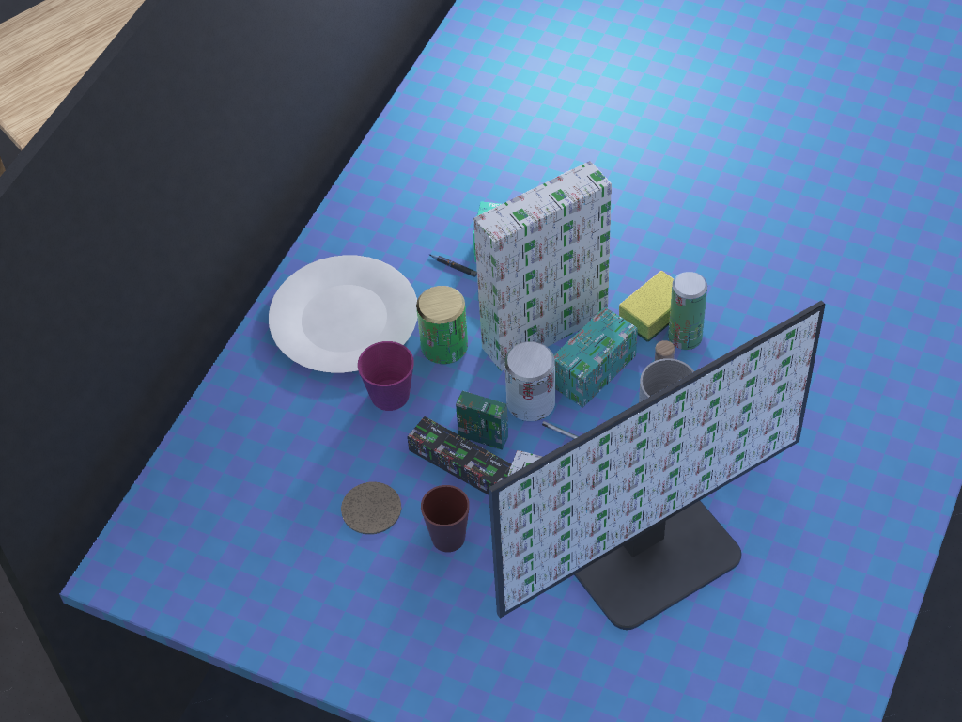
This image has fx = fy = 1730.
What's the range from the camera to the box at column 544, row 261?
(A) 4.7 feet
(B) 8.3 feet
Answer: B
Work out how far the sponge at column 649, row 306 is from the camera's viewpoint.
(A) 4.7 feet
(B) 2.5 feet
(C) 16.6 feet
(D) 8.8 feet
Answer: D
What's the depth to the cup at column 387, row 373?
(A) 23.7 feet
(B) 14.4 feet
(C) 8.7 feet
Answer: C
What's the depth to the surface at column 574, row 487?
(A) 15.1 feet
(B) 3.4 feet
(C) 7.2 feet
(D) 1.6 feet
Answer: C
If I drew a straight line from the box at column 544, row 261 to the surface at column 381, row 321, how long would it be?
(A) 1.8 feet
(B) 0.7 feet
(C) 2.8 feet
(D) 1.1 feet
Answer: D
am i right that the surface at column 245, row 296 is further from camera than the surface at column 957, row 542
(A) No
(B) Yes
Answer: A
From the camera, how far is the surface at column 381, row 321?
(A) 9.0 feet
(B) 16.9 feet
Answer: A
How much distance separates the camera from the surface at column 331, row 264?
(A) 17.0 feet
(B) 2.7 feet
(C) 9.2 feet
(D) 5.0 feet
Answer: C
